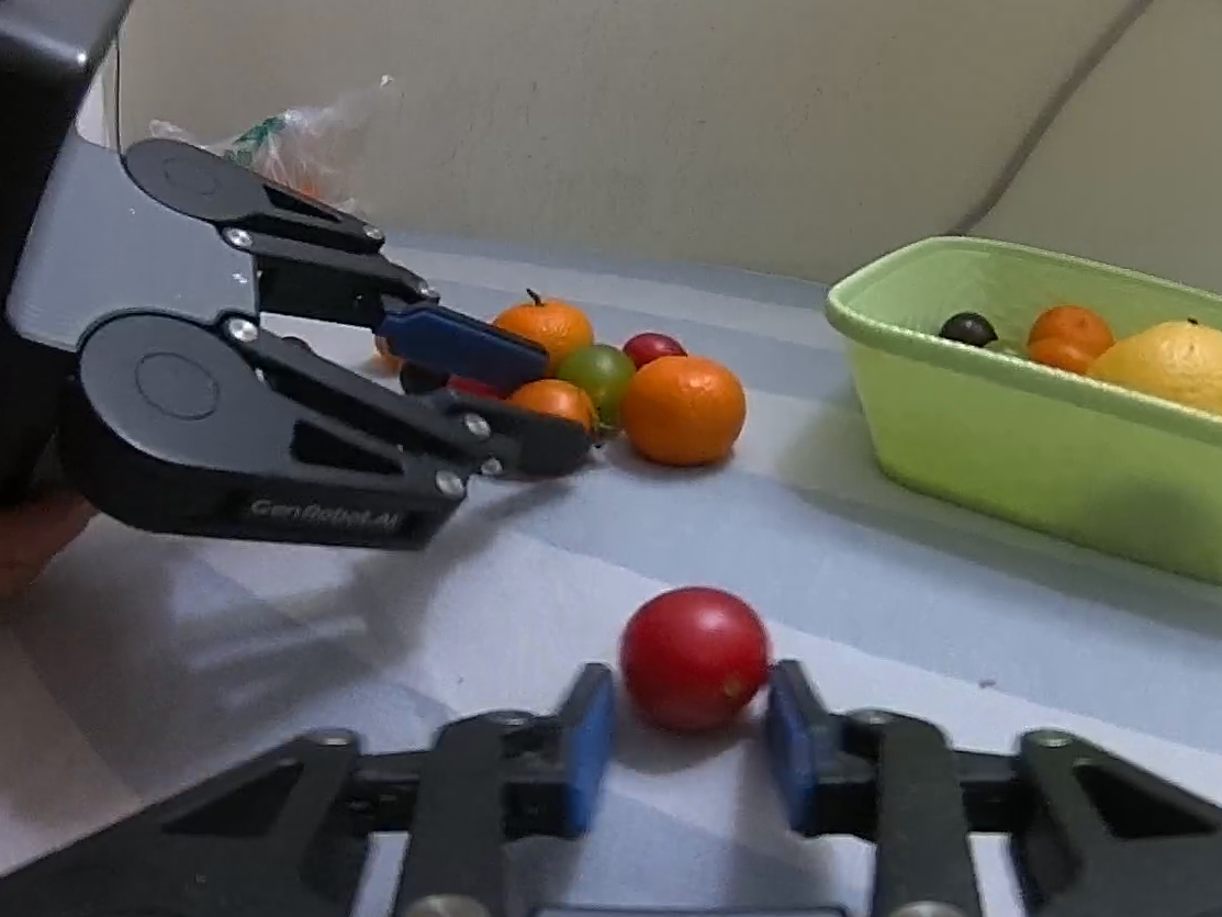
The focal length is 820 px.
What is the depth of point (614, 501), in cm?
24.5
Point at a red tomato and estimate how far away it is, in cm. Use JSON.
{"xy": [696, 645], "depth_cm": 14.1}
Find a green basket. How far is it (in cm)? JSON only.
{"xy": [1087, 461], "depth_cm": 20.4}
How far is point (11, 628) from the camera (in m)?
0.177
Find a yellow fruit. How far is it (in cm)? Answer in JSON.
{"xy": [1185, 361], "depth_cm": 20.0}
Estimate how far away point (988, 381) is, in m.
0.205
